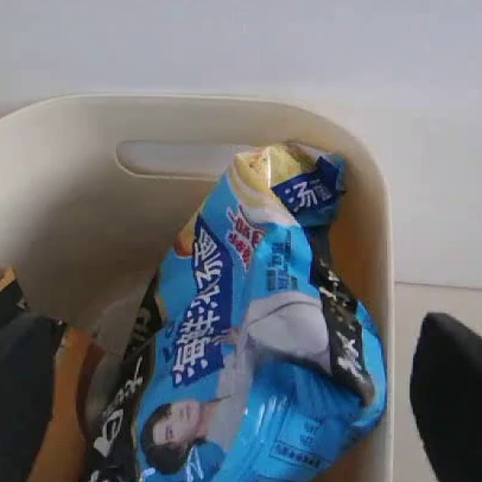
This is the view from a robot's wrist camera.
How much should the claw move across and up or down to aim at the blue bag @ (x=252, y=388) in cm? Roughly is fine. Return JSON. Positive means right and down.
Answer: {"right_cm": 0, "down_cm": 3}
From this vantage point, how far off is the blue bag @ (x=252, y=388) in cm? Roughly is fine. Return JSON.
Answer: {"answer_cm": 16}
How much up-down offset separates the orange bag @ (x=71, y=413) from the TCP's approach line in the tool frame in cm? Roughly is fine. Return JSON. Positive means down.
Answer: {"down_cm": 9}
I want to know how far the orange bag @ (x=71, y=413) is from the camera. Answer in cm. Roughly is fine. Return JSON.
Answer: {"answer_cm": 23}
